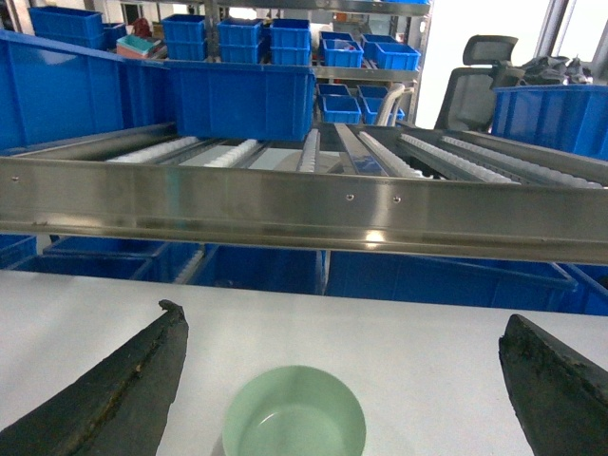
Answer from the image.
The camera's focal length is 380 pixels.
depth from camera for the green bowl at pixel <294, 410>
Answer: Maybe 38.1 cm.
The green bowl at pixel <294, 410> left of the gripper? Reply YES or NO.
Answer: YES
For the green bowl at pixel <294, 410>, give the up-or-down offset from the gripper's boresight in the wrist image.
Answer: Move 27.3 cm down.
